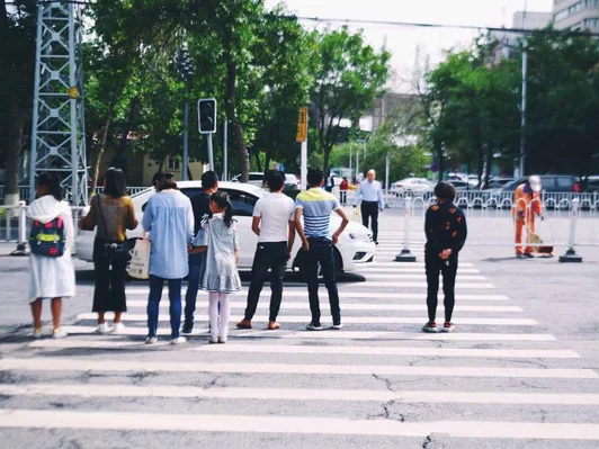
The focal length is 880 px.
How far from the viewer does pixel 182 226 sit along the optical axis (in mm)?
8909

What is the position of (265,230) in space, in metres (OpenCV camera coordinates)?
(-0.37, 0.06, 9.52)

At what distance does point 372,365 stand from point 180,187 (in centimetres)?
628

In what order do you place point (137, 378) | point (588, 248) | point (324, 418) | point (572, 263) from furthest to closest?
point (588, 248) > point (572, 263) > point (137, 378) > point (324, 418)

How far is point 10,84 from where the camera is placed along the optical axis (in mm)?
27101

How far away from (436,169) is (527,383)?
50.1 metres

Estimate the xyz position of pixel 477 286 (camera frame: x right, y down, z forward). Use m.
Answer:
(2.83, 0.98, 14.00)

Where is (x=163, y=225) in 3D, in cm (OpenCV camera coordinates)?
(-136, 1, 885)

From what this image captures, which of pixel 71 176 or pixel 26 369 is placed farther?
pixel 71 176

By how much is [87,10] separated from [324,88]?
1104 inches

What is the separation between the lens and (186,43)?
25.1m

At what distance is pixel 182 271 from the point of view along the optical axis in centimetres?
886

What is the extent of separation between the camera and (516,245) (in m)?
18.0

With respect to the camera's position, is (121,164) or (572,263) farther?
(121,164)

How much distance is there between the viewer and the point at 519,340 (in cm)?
957

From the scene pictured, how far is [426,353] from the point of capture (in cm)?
872

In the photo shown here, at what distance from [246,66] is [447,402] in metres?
20.2

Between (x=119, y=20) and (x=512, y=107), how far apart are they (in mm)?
33104

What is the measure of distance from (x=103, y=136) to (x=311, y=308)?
22010 mm

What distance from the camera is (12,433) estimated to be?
587 centimetres

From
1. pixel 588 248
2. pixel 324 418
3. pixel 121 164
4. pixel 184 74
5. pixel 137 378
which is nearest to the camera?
pixel 324 418

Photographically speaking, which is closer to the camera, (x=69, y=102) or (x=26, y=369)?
(x=26, y=369)

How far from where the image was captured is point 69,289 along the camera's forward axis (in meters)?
9.09
